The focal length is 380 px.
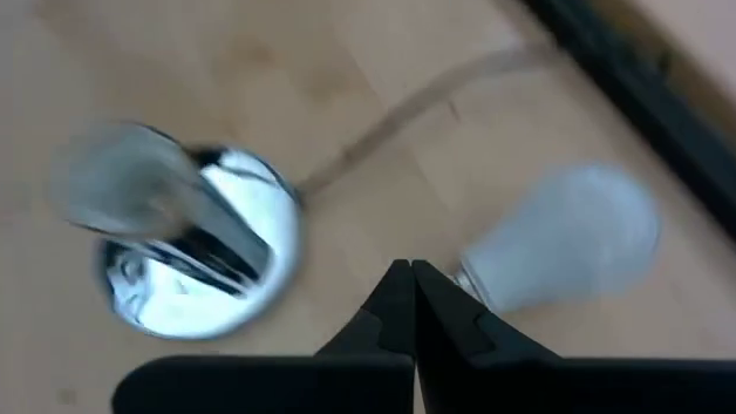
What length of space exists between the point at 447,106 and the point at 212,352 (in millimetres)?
180

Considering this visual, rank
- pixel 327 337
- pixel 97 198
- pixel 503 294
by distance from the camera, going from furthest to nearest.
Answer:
pixel 327 337
pixel 503 294
pixel 97 198

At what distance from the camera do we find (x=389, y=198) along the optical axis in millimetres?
202

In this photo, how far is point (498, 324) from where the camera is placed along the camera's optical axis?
6.7 centimetres

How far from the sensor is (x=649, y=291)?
18.3cm

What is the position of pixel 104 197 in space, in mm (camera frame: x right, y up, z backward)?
(-82, 3, -118)

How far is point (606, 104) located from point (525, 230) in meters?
0.125

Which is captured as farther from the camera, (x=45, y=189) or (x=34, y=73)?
(x=34, y=73)

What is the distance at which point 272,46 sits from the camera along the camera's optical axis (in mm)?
241

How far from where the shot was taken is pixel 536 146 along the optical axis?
0.701 ft

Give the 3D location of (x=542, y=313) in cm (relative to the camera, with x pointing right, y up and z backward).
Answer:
(8.3, -5.1, -18.0)

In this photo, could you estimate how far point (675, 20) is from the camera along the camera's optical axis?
244 millimetres

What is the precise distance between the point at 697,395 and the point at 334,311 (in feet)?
0.515

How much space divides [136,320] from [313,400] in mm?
175

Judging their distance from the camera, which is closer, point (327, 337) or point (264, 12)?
point (327, 337)

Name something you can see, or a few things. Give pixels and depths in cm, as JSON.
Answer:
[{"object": "lightbulb", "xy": [568, 241], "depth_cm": 14.5}]

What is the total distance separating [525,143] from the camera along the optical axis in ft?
0.703

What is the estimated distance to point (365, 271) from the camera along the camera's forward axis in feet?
0.617
